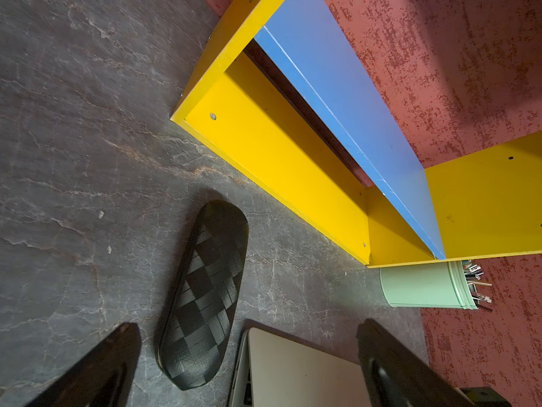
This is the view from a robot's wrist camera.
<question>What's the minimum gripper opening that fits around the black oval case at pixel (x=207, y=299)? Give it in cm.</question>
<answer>5.9</answer>
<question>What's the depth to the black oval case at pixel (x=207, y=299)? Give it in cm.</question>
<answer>20.0</answer>
